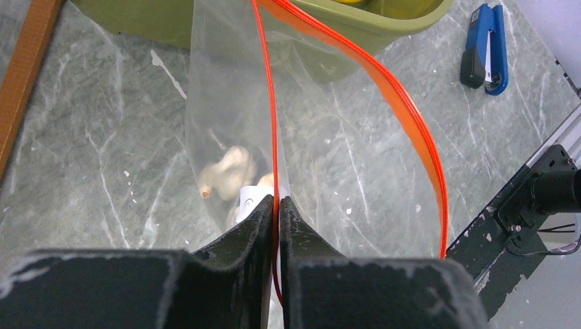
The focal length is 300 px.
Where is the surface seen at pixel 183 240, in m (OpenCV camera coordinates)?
(-0.115, 0.081, 0.320)

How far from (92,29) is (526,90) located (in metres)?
0.661

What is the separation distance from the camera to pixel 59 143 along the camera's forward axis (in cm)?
30.1

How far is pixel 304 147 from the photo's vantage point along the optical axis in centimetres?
37.7

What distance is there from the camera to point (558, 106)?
526 mm

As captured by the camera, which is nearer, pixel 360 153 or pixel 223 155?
pixel 223 155

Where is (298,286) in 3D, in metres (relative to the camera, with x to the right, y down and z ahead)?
(0.001, 0.013, 0.032)

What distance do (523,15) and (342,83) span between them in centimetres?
41.7

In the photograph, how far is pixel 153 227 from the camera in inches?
12.36

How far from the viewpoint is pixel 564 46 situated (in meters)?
0.566

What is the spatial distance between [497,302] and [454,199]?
0.156 metres

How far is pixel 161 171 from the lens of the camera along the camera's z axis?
0.325 metres

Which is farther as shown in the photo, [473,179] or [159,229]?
[473,179]

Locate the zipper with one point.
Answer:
[399, 96]

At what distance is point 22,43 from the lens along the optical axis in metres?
0.286

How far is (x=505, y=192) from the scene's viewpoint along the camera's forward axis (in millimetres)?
458

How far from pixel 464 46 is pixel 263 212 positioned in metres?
0.521

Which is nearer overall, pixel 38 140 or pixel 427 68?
pixel 38 140
